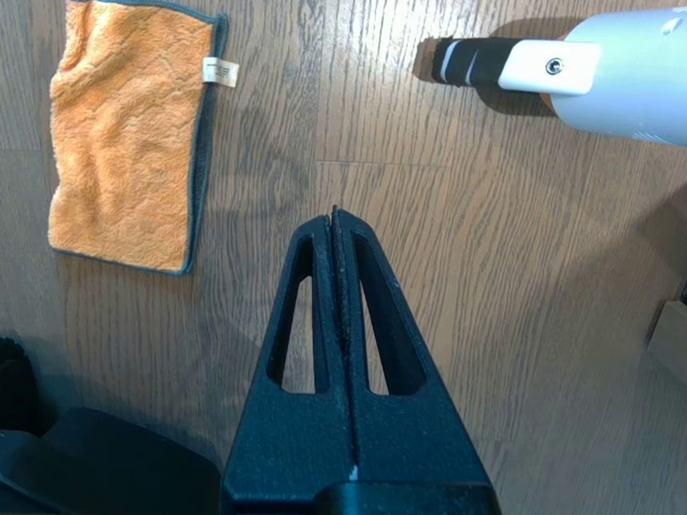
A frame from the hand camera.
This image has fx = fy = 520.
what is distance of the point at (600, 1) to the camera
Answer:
approximately 436 mm
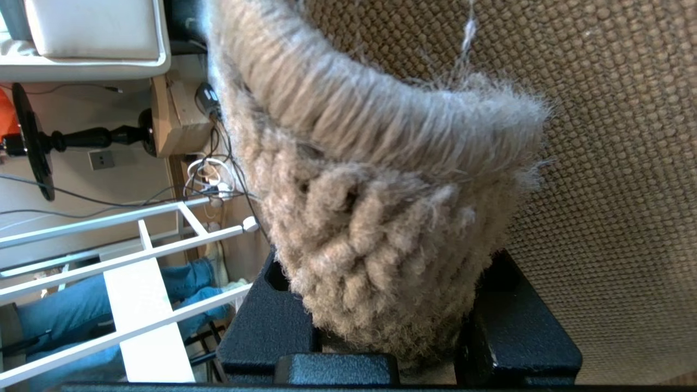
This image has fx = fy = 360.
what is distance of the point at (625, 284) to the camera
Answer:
approximately 139 mm
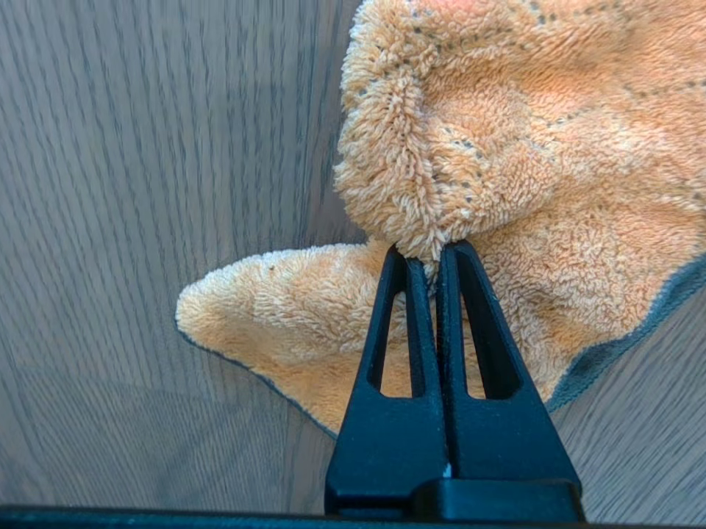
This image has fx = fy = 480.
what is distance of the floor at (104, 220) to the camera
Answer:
approximately 208 mm
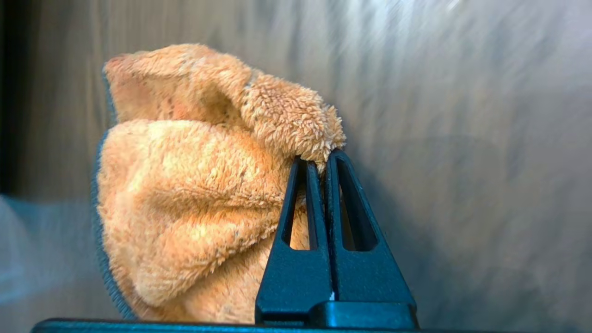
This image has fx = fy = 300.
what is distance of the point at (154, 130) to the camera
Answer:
approximately 139 mm
